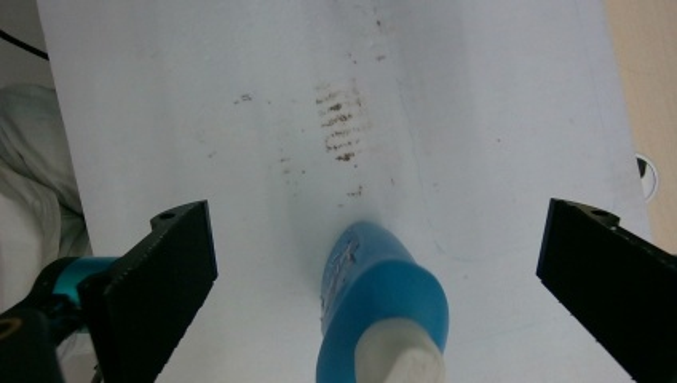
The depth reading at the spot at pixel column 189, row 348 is 31.2 cm.
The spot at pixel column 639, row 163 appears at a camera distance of 33.6 cm.
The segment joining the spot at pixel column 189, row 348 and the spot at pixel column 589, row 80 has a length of 44.2 cm.
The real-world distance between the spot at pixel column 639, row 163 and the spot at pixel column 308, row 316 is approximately 35.0 cm.
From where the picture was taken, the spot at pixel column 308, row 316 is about 31.3 cm away.
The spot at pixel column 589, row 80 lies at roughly 31.9 cm from the camera.
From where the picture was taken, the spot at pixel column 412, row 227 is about 31.5 cm away.
